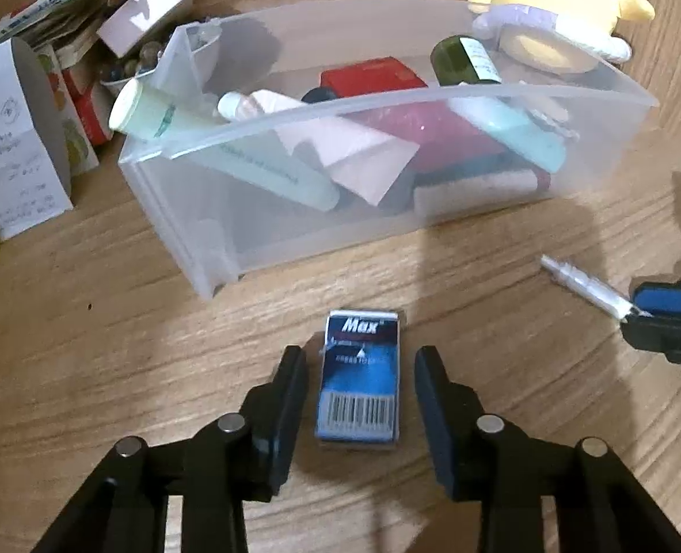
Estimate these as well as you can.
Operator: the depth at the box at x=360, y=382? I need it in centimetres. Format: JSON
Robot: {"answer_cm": 11.8}
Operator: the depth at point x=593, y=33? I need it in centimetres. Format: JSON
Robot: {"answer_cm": 18.9}
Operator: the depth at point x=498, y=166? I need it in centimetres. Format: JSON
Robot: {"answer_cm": 14.1}
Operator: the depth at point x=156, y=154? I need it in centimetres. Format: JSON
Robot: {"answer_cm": 8.6}
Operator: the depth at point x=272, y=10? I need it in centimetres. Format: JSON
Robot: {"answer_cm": 17.8}
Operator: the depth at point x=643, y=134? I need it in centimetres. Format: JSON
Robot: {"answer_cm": 22.8}
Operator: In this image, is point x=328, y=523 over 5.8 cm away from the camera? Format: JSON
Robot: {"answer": true}
